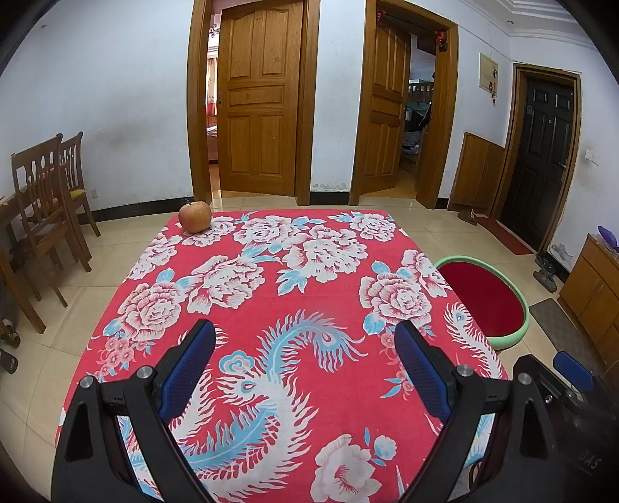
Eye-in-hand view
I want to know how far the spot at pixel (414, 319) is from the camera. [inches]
11.4
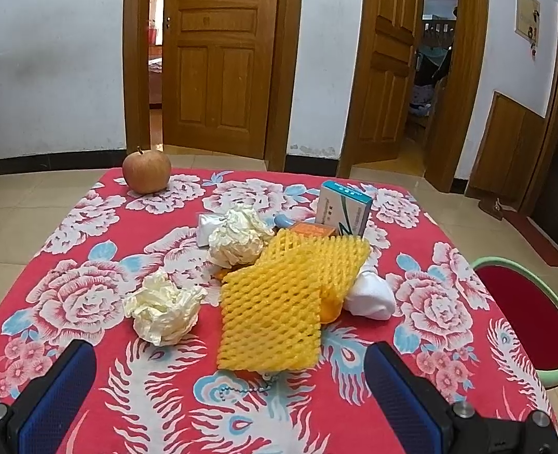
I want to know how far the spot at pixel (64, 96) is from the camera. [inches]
58.7
